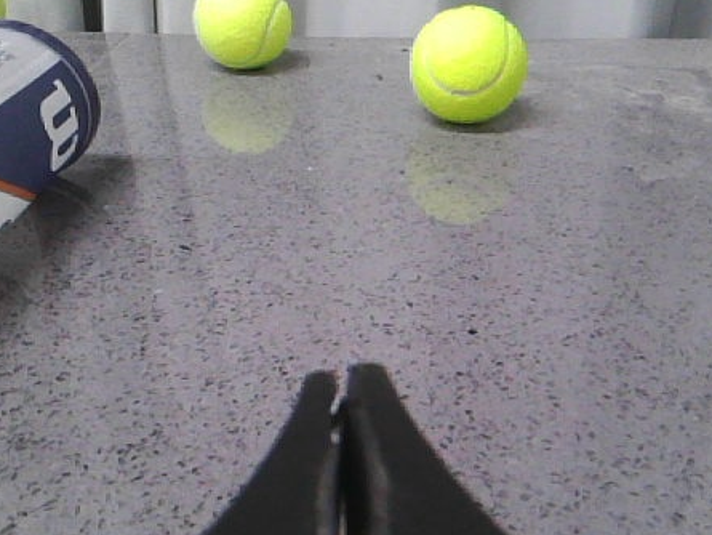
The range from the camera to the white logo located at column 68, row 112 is 34 cm.
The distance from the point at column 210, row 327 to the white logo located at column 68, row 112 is 14 cm.
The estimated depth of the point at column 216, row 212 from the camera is 35 cm.
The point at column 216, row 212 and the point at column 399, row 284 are 10 cm apart.
